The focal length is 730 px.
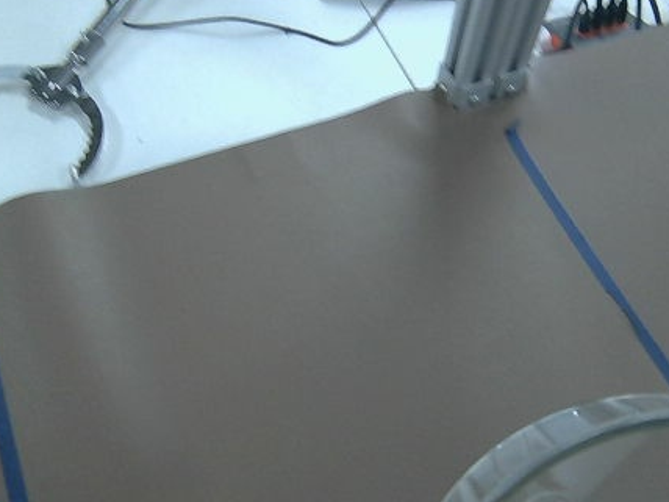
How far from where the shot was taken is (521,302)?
48.7 centimetres

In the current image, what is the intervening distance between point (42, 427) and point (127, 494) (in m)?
0.067

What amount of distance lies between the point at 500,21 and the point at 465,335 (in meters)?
0.223

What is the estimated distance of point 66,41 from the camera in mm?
723

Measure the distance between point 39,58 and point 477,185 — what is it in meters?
0.445

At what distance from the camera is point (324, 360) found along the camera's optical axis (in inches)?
18.00

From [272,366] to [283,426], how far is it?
0.039m

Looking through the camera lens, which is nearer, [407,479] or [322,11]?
[407,479]

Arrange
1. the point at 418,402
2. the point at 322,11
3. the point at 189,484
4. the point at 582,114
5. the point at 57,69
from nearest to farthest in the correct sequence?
the point at 189,484 < the point at 418,402 < the point at 582,114 < the point at 57,69 < the point at 322,11

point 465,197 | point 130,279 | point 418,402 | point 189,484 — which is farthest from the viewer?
point 465,197

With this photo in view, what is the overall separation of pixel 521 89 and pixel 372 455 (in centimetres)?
32.1

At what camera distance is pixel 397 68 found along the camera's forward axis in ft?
2.395

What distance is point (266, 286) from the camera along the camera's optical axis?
48.4cm

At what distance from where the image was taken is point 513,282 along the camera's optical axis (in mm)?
495

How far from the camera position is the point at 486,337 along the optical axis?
0.472m

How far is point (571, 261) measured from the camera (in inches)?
19.94

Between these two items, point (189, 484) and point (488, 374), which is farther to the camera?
point (488, 374)

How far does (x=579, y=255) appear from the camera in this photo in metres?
0.509

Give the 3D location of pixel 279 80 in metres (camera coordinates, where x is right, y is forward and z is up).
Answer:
(-0.054, 0.713, 0.165)

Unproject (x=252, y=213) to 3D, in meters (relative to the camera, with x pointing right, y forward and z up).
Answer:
(-0.058, 0.513, 0.026)

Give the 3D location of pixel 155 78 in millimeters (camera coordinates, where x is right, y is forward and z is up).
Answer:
(-170, 704, 164)

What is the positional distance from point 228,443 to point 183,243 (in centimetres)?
14.4
